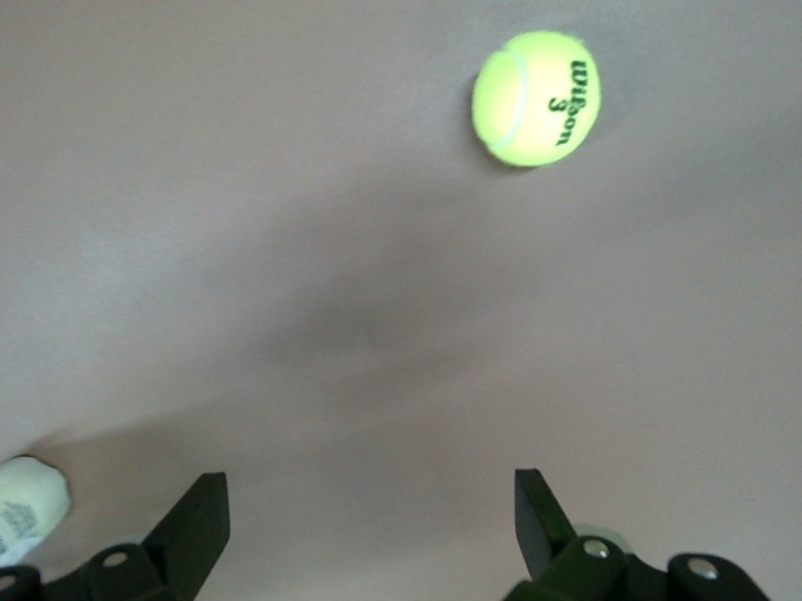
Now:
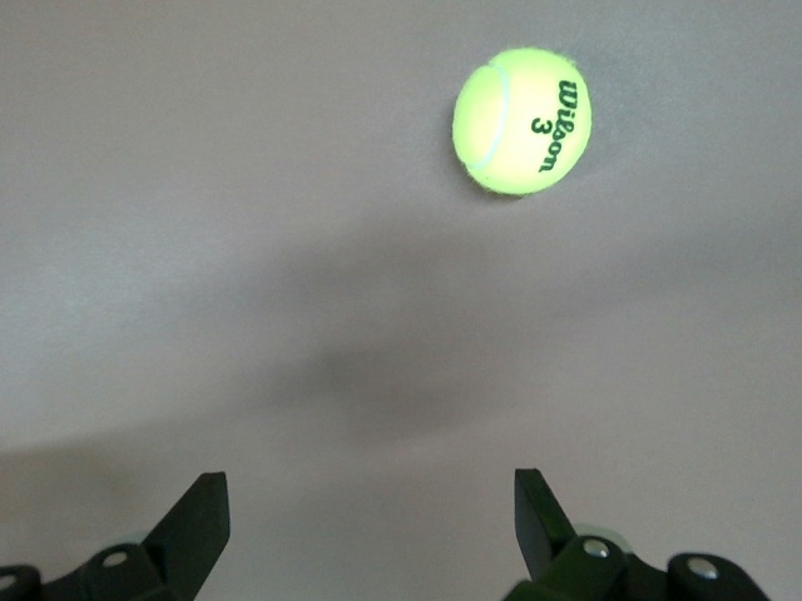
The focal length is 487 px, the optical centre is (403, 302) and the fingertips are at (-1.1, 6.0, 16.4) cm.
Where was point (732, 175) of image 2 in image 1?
[729, 130]
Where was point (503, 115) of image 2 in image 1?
[522, 98]
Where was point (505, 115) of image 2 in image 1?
[524, 98]
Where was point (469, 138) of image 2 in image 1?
[490, 119]
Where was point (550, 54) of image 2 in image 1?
[560, 35]
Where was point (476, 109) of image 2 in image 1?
[496, 93]
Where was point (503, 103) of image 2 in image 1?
[521, 86]
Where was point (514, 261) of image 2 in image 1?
[533, 225]
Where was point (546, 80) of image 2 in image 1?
[560, 62]
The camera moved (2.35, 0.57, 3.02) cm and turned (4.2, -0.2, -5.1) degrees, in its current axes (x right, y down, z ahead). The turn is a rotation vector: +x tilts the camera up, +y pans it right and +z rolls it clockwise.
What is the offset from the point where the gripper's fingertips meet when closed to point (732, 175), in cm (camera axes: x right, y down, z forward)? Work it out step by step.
Same point in image 1: (729, 130)
Lens distortion: small
Corrected for the turn = (729, 130) rotated by (-4.2, 0.2, 5.1) degrees = (737, 198)
Disparity in y = 198 - 175 = 23 px
Pixels from centre = 198 - 302 = -104 px
Depth = (focal length * move down - pixels from centre * move ahead) / disparity = (487 * 0.57 - (-104) * 3.02) / 23 = (277.59 - (-314.08)) / 23 = 591.67 / 23 = 25.7 cm
Right of the camera: about 17.6 cm
Down from the camera: about -6.8 cm
Offset = (right, down, depth) - fingertips = (17.6, -6.8, 25.7) - (-1.1, 6.0, 16.4) = (18.7, -12.8, 9.3) cm
Between the fingers? no
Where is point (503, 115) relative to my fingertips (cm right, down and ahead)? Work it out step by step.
Same point in image 1: (522, 98)
Lens distortion: small
Corrected for the turn = (522, 98) rotated by (-4.2, 0.2, 5.1) degrees = (536, 150)
Disparity in y = 150 - 115 = 35 px
Pixels from centre = 150 - 302 = -152 px
Depth = (focal length * move down - pixels from centre * move ahead) / disparity = (487 * 0.57 - (-152) * 3.02) / 35 = (277.59 - (-459.04)) / 35 = 736.63 / 35 = 21.0 cm
Right of the camera = (x - centre x) * depth / focal length = (503 - 403) * 21.0 / 487 = 4.3 cm
Down from the camera = (y - centre y) * depth / focal length = (115 - 302) * 21.0 / 487 = -8.1 cm
Offset = (right, down, depth) - fingertips = (4.3, -8.1, 21.0) - (-1.1, 6.0, 16.4) = (5.4, -14.1, 4.6) cm
Between the fingers? no
